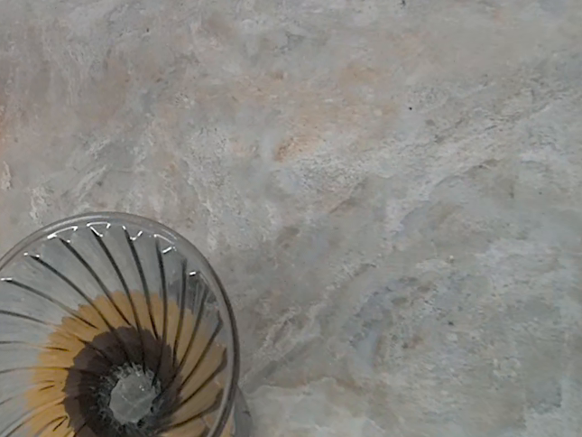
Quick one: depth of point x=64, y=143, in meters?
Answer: 0.460 meters.
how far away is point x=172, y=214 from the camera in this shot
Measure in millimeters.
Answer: 431 millimeters.
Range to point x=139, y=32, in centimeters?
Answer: 50.4 centimeters.
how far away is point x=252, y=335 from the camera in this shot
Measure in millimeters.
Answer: 392 millimeters.
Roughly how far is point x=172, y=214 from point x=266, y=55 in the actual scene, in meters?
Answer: 0.142 meters.
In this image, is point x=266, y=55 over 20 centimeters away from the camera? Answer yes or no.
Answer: Yes.
